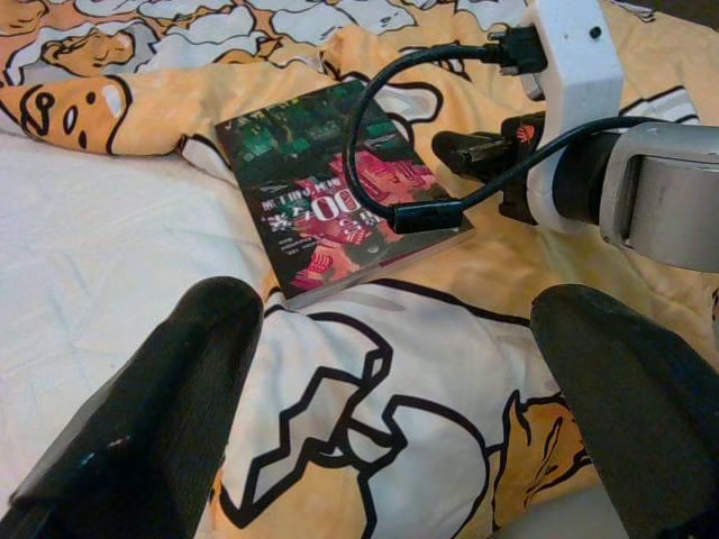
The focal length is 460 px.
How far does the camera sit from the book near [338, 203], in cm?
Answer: About 33.6 cm.
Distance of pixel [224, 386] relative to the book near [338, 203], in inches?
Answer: About 10.4 in.
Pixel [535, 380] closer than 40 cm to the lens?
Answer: Yes.
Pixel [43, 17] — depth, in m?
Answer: About 0.618 m.
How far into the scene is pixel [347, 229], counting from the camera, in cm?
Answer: About 32.1 cm.
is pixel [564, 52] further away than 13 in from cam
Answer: No.
